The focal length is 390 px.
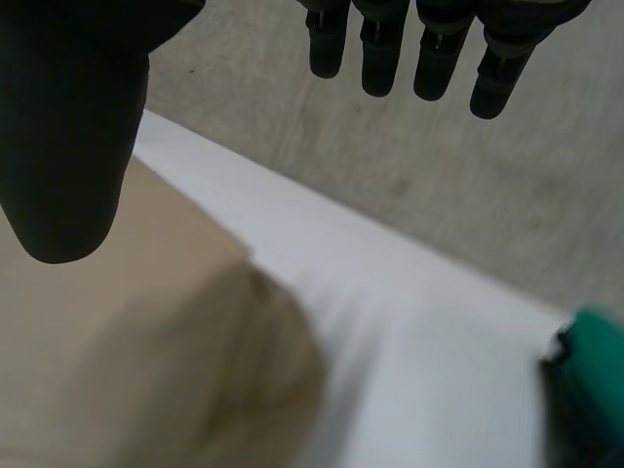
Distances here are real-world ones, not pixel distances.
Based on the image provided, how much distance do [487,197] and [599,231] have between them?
0.506ft

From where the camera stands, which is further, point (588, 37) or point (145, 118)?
point (145, 118)

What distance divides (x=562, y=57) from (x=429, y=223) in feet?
0.925

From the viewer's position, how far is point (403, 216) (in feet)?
2.051

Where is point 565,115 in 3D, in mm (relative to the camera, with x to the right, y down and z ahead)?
(346, -155, 512)

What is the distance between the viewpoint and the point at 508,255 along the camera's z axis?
58.8 centimetres

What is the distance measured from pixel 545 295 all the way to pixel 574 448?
353 mm

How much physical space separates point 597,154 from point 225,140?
57.2cm

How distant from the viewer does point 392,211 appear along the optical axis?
629mm

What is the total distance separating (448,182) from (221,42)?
44.2cm

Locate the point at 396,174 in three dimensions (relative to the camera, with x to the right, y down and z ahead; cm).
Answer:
(13.9, -9.0, 61.0)

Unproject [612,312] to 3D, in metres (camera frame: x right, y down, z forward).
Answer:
(0.449, 0.121, 0.561)

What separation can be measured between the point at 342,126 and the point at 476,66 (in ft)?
0.682

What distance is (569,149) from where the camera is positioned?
1.708 feet

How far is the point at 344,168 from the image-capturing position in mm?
637

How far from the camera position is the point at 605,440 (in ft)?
0.869

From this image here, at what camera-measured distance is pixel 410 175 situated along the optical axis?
603 millimetres

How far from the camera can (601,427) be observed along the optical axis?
27.2 cm

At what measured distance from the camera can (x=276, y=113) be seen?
2.134 feet
